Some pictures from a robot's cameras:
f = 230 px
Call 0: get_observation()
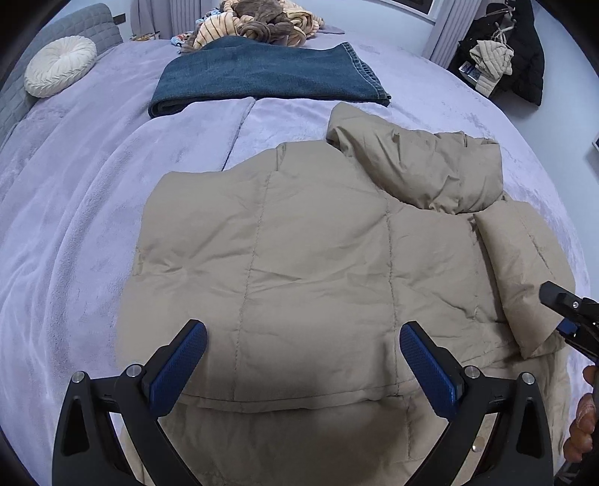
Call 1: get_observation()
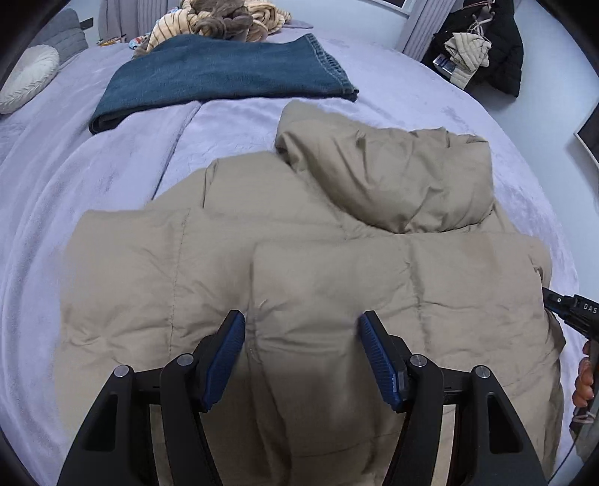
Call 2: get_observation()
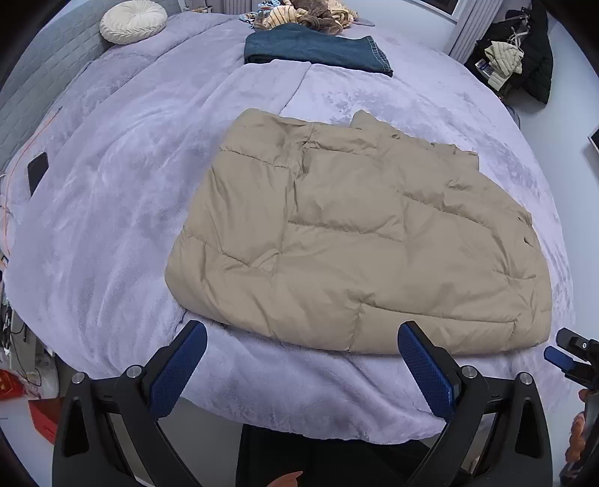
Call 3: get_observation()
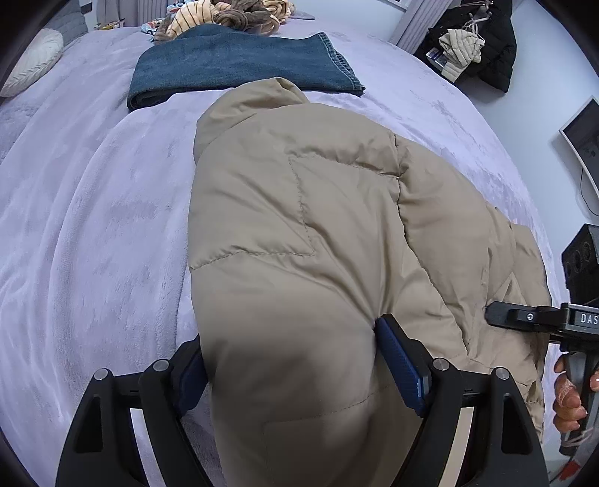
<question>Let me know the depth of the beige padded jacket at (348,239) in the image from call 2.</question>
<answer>roughly 21.5 cm</answer>
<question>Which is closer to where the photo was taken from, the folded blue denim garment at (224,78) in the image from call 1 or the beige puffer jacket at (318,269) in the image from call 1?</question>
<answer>the beige puffer jacket</answer>
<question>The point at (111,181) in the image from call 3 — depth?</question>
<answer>roughly 17.7 cm</answer>
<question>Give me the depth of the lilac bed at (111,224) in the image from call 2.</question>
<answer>roughly 24.7 cm</answer>
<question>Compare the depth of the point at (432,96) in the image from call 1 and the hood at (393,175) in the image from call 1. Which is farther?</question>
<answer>the point at (432,96) in the image from call 1</answer>
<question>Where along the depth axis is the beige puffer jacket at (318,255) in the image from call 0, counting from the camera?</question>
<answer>roughly 15.6 cm</answer>
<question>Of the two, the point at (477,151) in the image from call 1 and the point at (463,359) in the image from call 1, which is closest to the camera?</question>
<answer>the point at (463,359) in the image from call 1</answer>
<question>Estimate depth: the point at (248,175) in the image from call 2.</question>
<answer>roughly 23.3 cm</answer>
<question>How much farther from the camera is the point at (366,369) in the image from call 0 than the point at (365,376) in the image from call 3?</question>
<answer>3.0 cm</answer>
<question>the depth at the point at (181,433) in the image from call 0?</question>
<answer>roughly 10.0 cm</answer>
